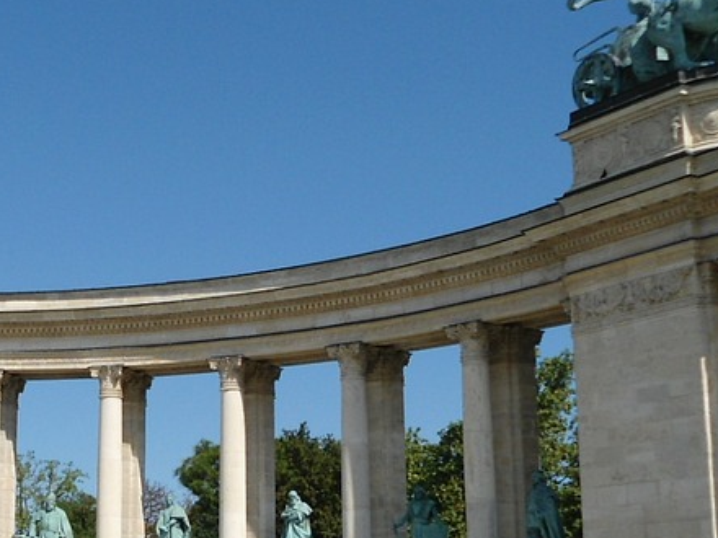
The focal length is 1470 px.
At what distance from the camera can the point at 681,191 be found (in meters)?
33.5

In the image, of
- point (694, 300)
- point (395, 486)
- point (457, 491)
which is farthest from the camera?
point (457, 491)

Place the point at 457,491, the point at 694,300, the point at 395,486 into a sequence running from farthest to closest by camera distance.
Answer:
the point at 457,491 → the point at 395,486 → the point at 694,300

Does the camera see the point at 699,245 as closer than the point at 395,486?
Yes

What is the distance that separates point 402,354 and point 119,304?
27.7 feet

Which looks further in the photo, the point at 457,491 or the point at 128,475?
the point at 457,491

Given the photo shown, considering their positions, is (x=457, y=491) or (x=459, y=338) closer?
(x=459, y=338)

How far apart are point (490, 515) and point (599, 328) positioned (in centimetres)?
572

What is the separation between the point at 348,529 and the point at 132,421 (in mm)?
8446

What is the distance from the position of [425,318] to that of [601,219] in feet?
20.9

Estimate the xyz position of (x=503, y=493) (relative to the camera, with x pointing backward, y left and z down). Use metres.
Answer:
(-38.16, -3.60, 5.71)

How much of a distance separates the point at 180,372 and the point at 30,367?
4700 millimetres

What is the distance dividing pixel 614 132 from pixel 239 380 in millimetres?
12673

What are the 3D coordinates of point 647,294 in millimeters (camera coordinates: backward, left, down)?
(-34544, -6307, 615)

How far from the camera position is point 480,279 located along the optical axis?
38539mm

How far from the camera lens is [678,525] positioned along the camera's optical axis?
3299cm

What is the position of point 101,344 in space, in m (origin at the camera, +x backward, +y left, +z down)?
(-44.02, 7.74, 2.28)

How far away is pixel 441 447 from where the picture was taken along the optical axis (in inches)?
2764

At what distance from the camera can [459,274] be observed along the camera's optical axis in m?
38.8

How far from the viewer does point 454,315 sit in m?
39.0

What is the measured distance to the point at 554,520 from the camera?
3570 cm

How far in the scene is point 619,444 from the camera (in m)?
34.5

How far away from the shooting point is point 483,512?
3772 centimetres
